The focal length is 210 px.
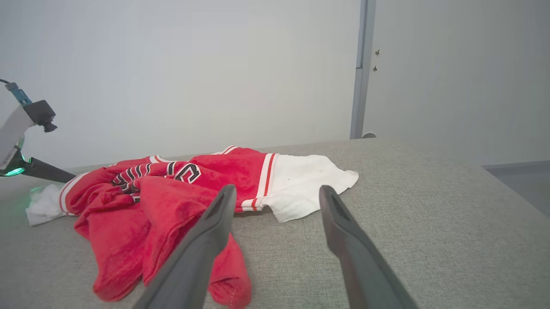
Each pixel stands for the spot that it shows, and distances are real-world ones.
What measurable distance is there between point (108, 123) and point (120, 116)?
41 millimetres

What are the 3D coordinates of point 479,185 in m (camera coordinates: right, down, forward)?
(0.257, 0.040, 0.254)

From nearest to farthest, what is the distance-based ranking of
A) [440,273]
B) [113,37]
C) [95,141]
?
[440,273] < [113,37] < [95,141]

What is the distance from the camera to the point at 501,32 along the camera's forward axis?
472 millimetres

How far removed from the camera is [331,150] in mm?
353

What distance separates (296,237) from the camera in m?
0.216

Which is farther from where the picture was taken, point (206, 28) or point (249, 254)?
point (206, 28)

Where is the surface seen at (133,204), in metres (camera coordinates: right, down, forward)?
(-0.154, 0.056, 0.229)

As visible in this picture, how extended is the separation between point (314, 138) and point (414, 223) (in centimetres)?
35.8

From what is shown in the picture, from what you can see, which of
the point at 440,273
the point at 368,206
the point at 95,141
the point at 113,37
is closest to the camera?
the point at 440,273

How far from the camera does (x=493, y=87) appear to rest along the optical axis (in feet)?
1.772

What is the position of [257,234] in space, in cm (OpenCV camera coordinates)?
(-1.7, 8.6, 22.5)

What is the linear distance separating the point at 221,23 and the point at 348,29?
0.256 meters

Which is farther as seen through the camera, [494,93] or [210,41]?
[494,93]

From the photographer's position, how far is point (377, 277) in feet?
0.204

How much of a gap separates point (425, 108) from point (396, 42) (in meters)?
0.204

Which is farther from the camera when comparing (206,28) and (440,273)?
(206,28)

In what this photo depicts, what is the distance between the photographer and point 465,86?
538mm

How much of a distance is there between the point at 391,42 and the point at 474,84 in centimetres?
27.6

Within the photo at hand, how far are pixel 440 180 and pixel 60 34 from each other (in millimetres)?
722

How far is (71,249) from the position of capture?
9.49 inches

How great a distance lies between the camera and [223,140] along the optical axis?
0.547 metres

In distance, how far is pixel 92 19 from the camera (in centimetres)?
39.6
